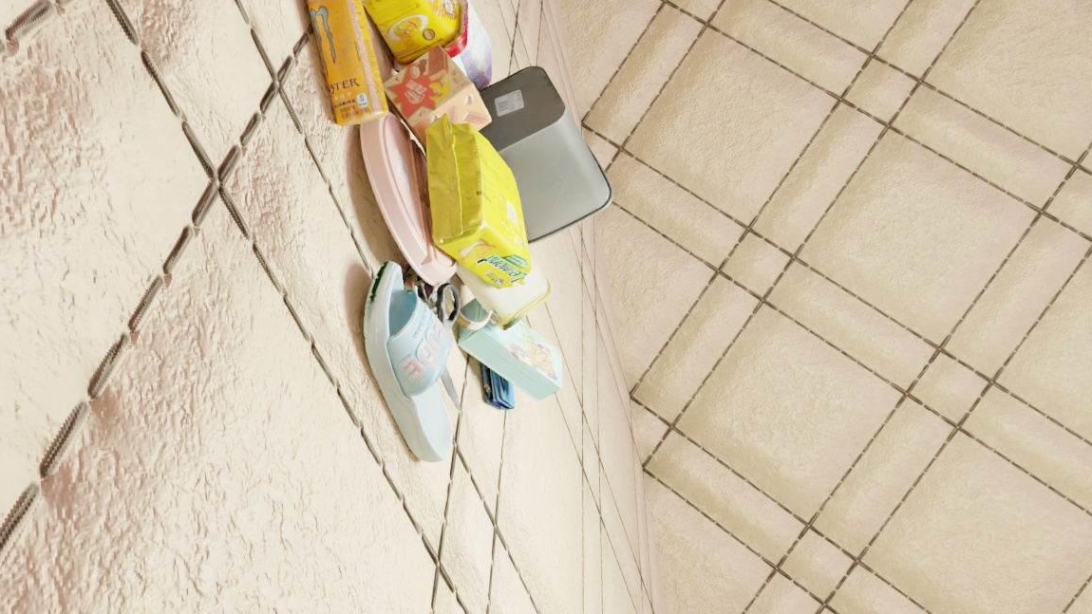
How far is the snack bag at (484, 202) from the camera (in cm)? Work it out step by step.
Edge pixels: (467, 123), (491, 285)
Physical span ≈ 20.9 cm
Span in the image = √((491 - 467)² + (285 - 123)²) = 164 px
Focal length ≈ 870 px
Depth = focal length × physical span / span in the image = 870 × 20.9 / 164 = 110.9 cm
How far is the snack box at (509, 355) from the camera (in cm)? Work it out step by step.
Edge pixels: (461, 315), (561, 384)
Physical span ≈ 17.7 cm
Span in the image = √((561 - 461)² + (384 - 315)²) = 121 px
Depth = focal length × physical span / span in the image = 870 × 17.7 / 121 = 127.3 cm
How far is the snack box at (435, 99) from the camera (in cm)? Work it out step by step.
Edge pixels: (424, 53), (477, 130)
Physical span ≈ 11.9 cm
Span in the image = √((477 - 424)² + (130 - 53)²) = 93 px
Depth = focal length × physical span / span in the image = 870 × 11.9 / 93 = 111.3 cm
